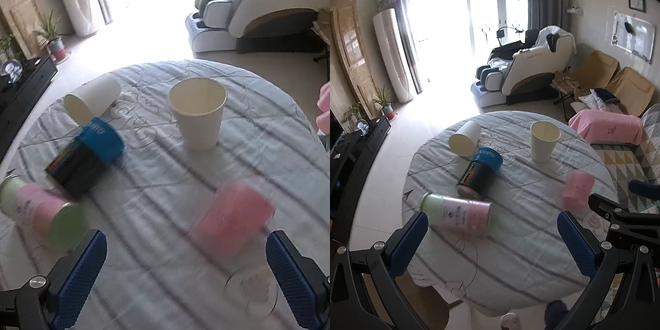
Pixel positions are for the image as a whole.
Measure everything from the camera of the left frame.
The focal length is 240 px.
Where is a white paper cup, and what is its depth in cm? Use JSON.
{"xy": [199, 117], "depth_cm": 27.0}
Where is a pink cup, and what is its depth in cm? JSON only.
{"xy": [234, 217], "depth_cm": 22.8}
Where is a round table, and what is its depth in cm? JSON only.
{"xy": [150, 277], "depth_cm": 25.3}
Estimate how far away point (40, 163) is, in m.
0.360
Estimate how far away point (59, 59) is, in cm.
193.9
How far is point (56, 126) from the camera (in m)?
0.404
